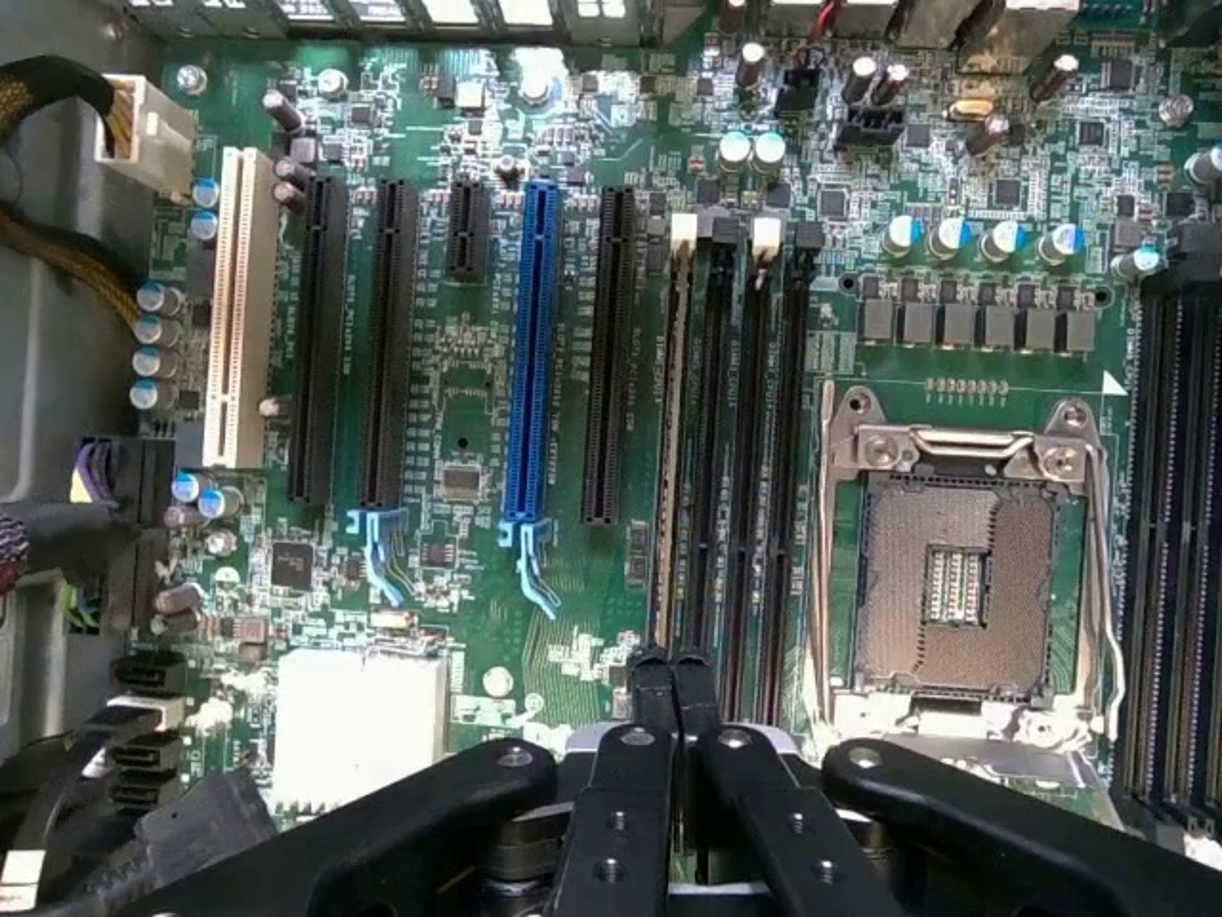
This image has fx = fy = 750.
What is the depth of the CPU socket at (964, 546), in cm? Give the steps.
Actual size: about 7.2 cm
Edges: (961, 701), (967, 428)
Apparent size = sqrt((967 - 961)^2 + (701 - 428)^2) = 273 px
Depth = focal length * actual size / apparent size = 750 * 7.2 / 273 = 19.8 cm
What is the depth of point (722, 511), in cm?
20.1
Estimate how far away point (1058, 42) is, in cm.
19.8
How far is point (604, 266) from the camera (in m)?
0.200
